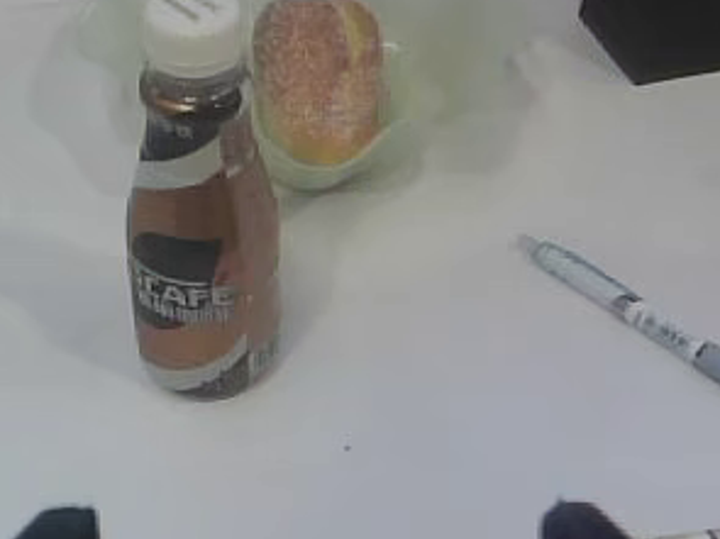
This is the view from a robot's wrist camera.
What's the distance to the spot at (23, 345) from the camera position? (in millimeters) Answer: 493 mm
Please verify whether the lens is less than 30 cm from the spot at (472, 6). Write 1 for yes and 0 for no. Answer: 0
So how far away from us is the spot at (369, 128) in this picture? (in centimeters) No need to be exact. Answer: 56 cm
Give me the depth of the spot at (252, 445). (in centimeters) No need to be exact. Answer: 46 cm
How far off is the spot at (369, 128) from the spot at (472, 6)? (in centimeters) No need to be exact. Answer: 11 cm
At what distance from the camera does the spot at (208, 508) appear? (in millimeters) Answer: 441 mm
